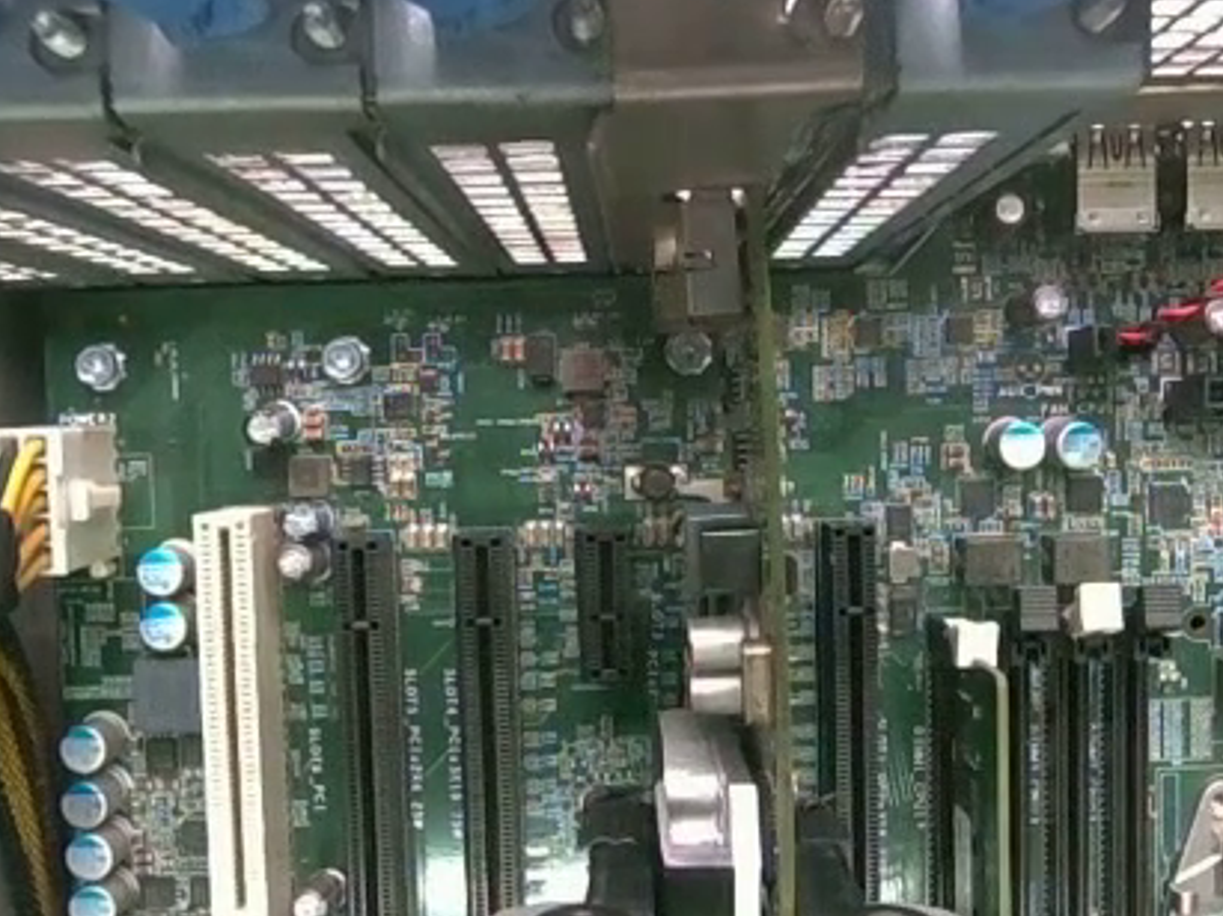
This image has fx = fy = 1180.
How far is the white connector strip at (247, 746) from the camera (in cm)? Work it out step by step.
Physical span ≈ 1.4 cm
Edges: (204, 749), (287, 745)
Span in pixels = √((287 − 204)² + (749 − 745)²) = 83 px
Distance from the camera = focal length × physical span ÷ span in pixels = 1180 × 1.4 ÷ 83 = 19.9 cm
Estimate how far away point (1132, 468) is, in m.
0.204
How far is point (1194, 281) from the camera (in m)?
0.202
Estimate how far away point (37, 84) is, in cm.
9.2
